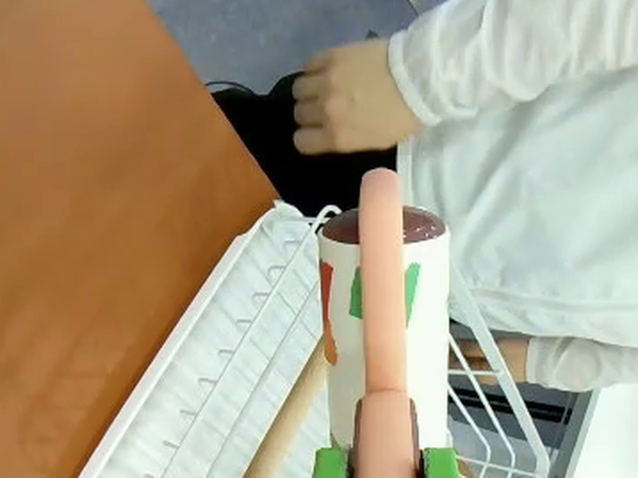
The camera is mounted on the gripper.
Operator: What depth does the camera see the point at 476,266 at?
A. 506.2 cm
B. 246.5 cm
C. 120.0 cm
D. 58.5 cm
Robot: D
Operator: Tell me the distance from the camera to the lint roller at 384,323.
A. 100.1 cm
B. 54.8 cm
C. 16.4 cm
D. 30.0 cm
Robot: C
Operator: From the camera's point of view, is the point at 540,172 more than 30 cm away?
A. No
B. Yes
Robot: B
